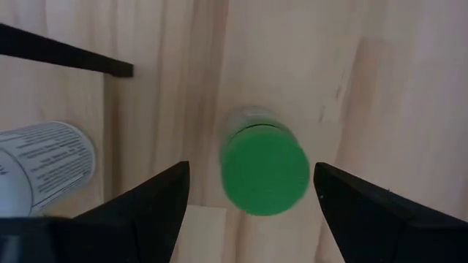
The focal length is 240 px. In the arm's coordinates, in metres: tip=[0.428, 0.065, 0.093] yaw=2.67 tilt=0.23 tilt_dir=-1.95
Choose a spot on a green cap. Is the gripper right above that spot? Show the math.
Green cap: at (264, 172)
Spot straight below the gripper: (256, 173)
Gap right in the image ≈ 0.003 m
Gap up in the image ≈ 0.000 m
Image right, in the arm's axes = (cos(yaw), sin(yaw)) = (cos(2.67), sin(2.67)) = (-0.891, 0.454)
Image up, in the arm's axes = (-sin(yaw), cos(yaw)) = (-0.454, -0.891)
Move = gap right · image right + gap up · image up = 0.003 · (-0.891, 0.454) + 0.000 · (-0.454, -0.891) = (-0.003, 0.001) m
New position = tip + move = (0.428, 0.065) + (-0.003, 0.001) = (0.425, 0.066) m
Distance to move = √((-0.003)² + 0.001²) = 0.003 m
Lined up (within 0.02 m)? 0.003 < 0.02, so yes
